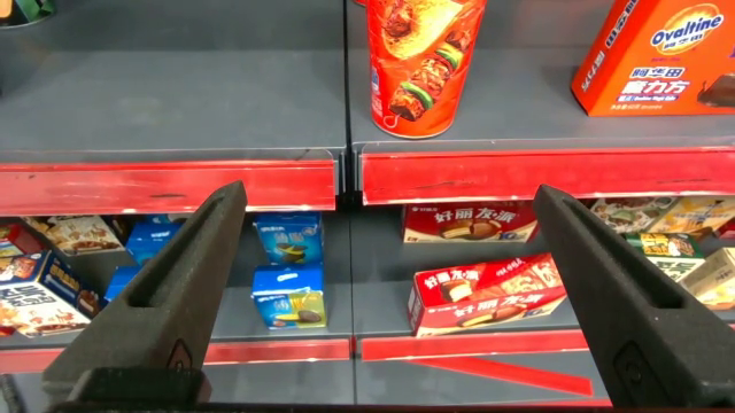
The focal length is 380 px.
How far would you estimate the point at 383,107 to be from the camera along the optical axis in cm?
27.3

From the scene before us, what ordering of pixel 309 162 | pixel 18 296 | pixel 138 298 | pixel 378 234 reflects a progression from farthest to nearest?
pixel 378 234 > pixel 18 296 > pixel 309 162 > pixel 138 298

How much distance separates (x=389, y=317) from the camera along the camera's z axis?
0.559m

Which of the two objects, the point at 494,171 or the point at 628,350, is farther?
the point at 494,171

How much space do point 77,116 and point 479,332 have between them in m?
0.537

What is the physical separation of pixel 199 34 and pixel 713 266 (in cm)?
69.2

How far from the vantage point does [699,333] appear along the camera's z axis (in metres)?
0.070

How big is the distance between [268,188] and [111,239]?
0.460 meters

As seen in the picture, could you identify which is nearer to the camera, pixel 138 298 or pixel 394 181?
pixel 138 298

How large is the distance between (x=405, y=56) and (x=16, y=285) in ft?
1.729

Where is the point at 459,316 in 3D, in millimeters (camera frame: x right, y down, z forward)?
(126, 150, 513)

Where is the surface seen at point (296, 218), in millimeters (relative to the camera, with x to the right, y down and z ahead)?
(-96, 16, 510)

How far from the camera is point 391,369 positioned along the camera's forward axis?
2.008 feet

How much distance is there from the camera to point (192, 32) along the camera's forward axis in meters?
0.370

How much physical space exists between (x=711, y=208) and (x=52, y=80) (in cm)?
79.1

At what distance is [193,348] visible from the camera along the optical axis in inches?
3.34

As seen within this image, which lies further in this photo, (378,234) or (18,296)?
(378,234)

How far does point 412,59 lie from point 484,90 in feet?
0.328

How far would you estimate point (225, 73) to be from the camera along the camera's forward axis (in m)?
0.329

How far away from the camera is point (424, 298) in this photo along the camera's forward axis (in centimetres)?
49.0

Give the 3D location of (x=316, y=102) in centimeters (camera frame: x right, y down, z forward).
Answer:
(-4.2, -8.5, 30.5)

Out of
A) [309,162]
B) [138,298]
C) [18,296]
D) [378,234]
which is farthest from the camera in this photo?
[378,234]

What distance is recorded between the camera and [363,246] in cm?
63.3
